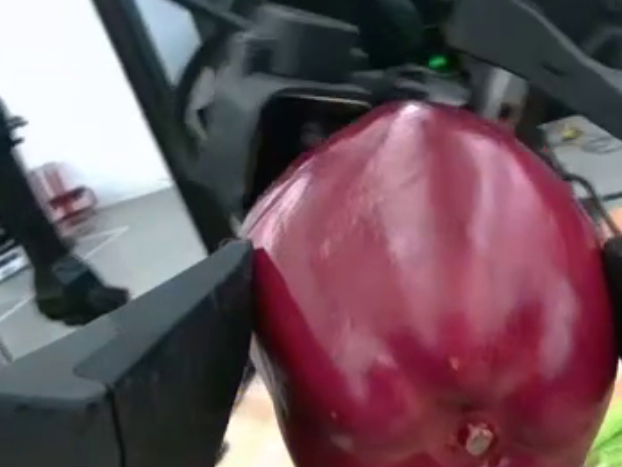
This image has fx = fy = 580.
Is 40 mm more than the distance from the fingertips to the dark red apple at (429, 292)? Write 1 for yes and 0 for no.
1

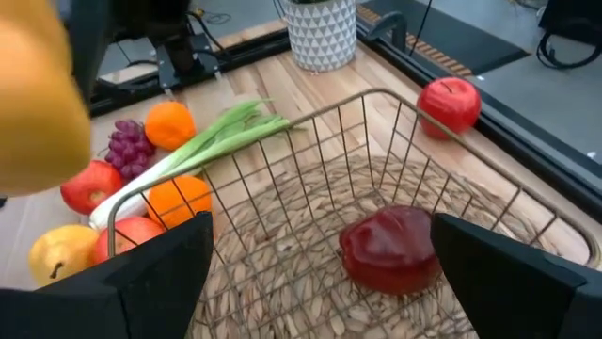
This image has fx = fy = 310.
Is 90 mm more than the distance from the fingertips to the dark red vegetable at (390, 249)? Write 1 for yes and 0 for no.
0

